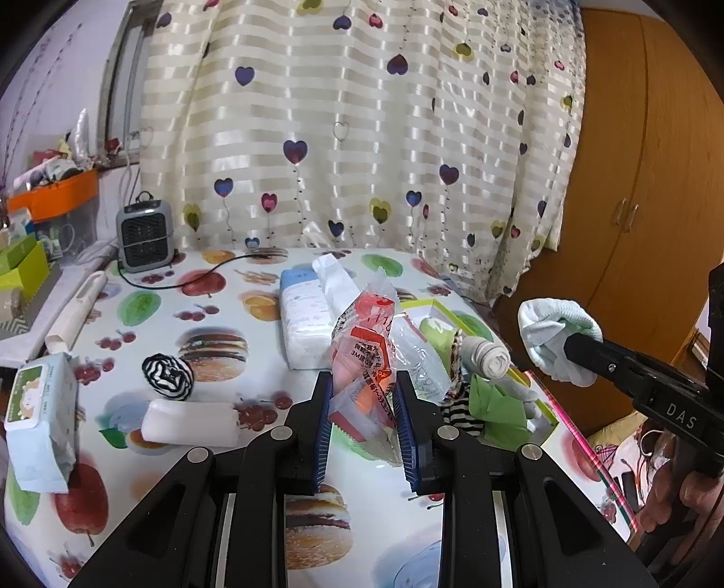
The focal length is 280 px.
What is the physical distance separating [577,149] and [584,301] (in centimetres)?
57.4

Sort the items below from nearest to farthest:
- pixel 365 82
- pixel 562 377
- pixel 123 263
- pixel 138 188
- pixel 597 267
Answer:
pixel 562 377
pixel 123 263
pixel 138 188
pixel 365 82
pixel 597 267

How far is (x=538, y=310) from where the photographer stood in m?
0.161

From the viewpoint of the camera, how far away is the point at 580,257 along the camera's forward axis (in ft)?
2.523

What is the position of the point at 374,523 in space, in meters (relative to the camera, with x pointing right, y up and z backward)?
(0.011, -0.184, -0.185)

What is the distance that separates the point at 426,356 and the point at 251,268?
44.8 centimetres

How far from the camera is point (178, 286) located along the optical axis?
0.409 m

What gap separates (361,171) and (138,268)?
579 millimetres

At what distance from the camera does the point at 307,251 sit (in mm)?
603

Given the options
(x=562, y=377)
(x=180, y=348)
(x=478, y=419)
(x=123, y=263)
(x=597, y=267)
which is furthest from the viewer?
(x=597, y=267)

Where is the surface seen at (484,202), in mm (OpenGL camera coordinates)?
(422, 357, -840)

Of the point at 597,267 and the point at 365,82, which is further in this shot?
the point at 597,267

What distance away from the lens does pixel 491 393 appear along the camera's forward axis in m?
0.266

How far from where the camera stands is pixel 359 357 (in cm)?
10.1

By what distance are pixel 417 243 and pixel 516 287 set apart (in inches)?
18.96

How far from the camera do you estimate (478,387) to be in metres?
0.270

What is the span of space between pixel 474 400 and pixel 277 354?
23.7 cm

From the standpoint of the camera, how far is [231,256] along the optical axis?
1.744 feet

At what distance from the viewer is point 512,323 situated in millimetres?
1089

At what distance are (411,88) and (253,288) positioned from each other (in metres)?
0.611

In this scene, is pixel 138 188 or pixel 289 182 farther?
pixel 289 182

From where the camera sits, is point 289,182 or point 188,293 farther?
point 289,182

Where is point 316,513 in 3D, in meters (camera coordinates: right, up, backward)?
(-0.037, -0.173, -0.185)
